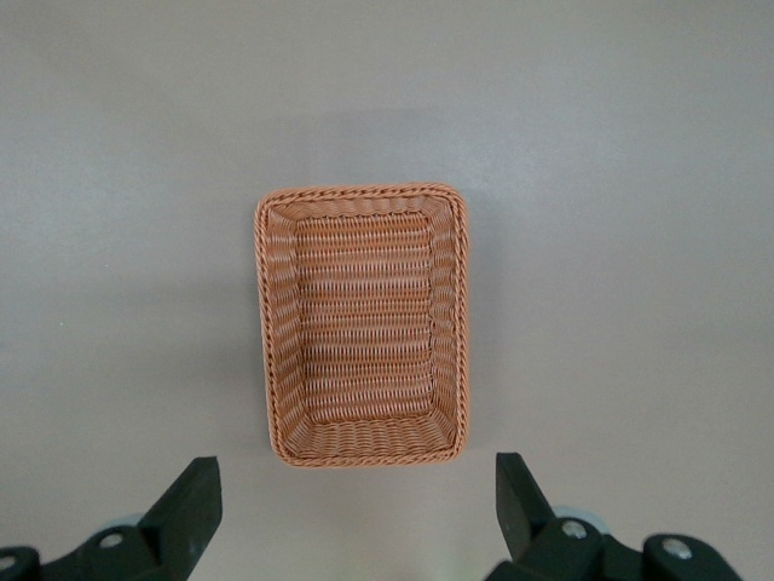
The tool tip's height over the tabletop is 17.7in.
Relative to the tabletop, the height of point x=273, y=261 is 1.5in.
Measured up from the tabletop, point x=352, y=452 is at 1.5in.
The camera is 23.7in above the tabletop.
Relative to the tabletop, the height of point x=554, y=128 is 0.0in.
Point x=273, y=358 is 2.0in above the tabletop.
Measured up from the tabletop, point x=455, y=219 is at 2.1in.
